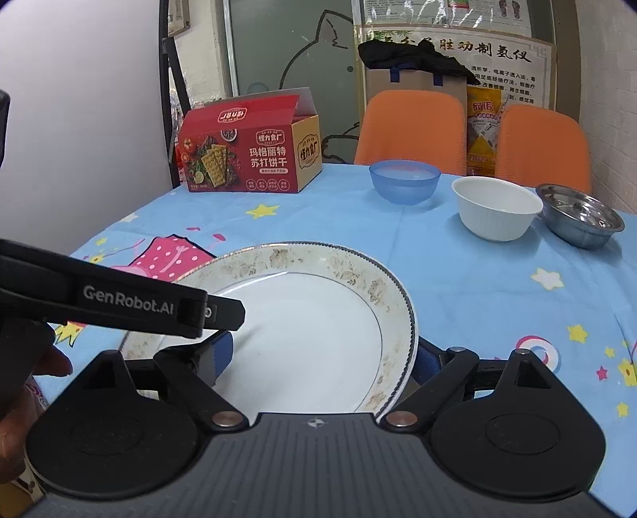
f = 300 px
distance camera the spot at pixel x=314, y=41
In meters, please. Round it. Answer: Roughly 1.20 meters from the viewpoint.
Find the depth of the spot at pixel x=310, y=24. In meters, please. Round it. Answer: It's about 1.14 meters away.
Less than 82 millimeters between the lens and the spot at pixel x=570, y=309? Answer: no
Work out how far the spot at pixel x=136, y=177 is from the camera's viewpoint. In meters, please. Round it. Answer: 0.62 meters or so.
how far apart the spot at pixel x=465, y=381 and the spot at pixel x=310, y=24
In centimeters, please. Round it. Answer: Roughly 163 centimeters in a straight line.
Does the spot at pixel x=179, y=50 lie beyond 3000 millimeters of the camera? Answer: no
